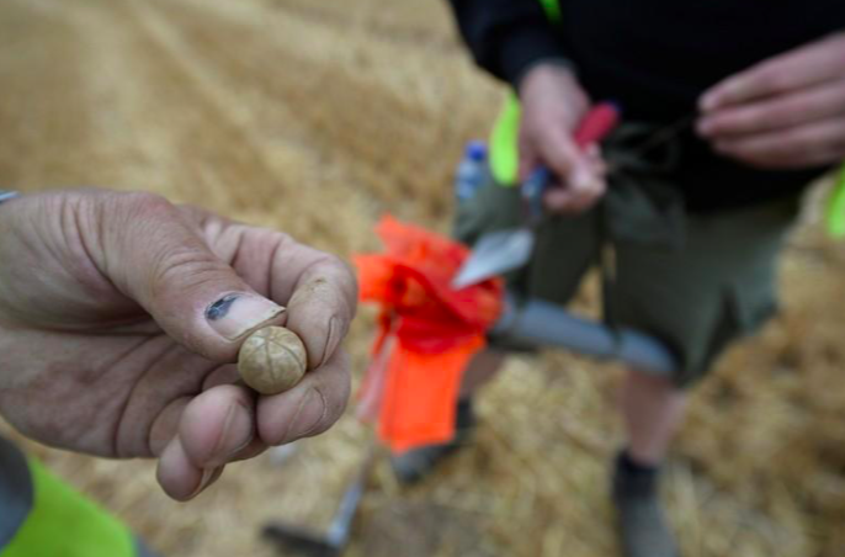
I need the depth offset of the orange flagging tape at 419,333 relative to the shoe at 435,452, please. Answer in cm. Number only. -40
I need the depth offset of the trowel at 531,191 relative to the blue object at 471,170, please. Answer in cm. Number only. -25
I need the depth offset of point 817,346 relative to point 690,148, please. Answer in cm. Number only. 44
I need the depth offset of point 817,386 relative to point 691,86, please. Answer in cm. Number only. 44
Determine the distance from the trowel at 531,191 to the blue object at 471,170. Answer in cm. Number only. 26
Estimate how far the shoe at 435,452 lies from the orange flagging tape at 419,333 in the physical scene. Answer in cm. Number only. 47
